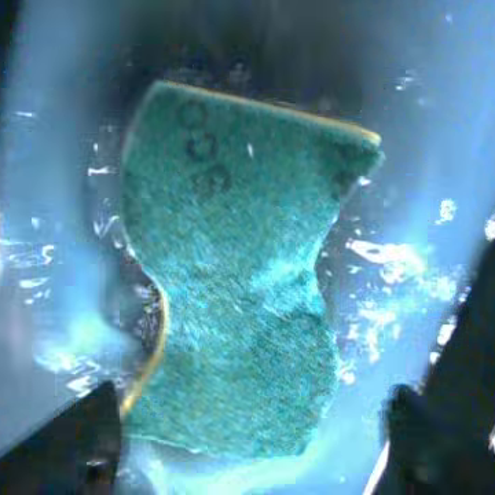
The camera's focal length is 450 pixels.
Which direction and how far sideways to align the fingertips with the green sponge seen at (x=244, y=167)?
left 0.2 centimetres

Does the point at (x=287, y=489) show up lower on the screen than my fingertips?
yes

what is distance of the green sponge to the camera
~12.3 centimetres

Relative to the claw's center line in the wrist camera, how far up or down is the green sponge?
up 3.8 centimetres

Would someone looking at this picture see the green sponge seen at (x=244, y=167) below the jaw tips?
no

